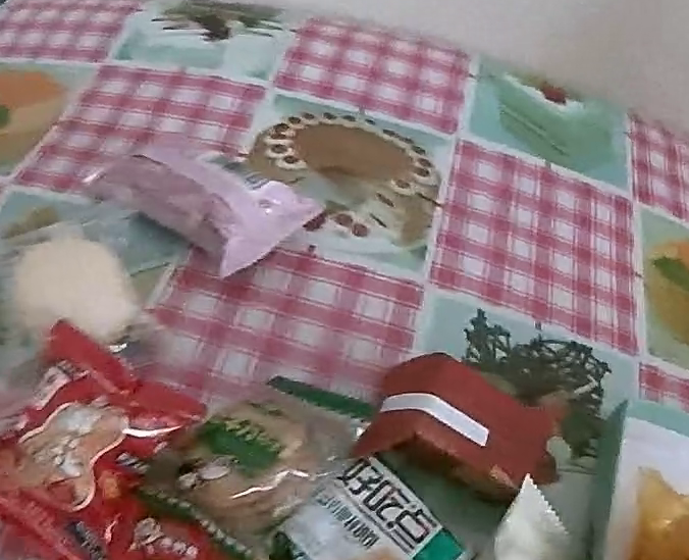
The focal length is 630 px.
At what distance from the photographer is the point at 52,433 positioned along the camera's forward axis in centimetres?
18.8

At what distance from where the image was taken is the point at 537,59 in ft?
1.456

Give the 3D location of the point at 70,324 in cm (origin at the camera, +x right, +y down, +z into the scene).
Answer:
(-10.4, 1.5, 22.4)

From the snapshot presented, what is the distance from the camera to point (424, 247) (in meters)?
0.324

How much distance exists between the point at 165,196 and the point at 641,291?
10.24 inches

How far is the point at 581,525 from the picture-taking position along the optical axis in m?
0.241

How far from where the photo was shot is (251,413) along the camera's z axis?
228mm

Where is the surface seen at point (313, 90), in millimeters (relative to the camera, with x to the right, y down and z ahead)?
(-17, -121, 386)

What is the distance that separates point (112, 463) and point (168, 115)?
234 millimetres

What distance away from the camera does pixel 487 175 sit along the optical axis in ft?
1.197

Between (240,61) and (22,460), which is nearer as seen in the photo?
(22,460)

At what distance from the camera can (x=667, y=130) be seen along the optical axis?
0.421 metres

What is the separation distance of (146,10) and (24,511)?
1.201 ft

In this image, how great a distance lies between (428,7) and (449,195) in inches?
7.17

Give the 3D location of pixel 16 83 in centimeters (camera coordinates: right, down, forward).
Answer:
(-22.0, -14.8, 38.3)

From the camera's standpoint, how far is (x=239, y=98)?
0.377 meters

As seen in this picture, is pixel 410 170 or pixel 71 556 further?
pixel 410 170

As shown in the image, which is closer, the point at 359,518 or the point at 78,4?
the point at 359,518

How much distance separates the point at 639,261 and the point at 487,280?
0.351 ft

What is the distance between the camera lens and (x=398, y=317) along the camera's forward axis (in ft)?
0.965

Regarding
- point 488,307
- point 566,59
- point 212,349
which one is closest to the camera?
point 212,349

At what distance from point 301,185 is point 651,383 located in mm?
213

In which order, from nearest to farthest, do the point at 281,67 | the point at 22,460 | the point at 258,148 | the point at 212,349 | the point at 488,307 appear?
the point at 22,460, the point at 212,349, the point at 488,307, the point at 258,148, the point at 281,67
